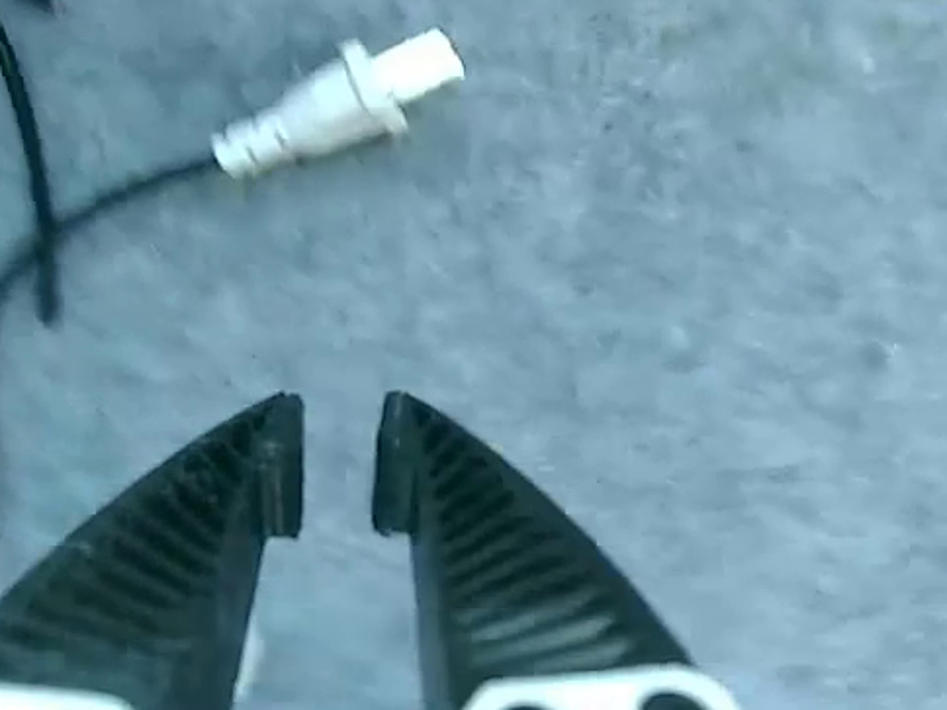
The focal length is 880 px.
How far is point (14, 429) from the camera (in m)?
0.220
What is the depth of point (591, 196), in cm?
19.5
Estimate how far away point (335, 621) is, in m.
0.225
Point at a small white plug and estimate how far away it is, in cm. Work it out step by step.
Location: (347, 104)
Opposite edges: (224, 130), (461, 62)
Apparent size = sqrt((461 - 224)^2 + (130 - 62)^2) = 247 px
Real size: about 5.5 cm
Depth = focal length * real size / apparent size = 880 * 5.5 / 247 = 19.6 cm
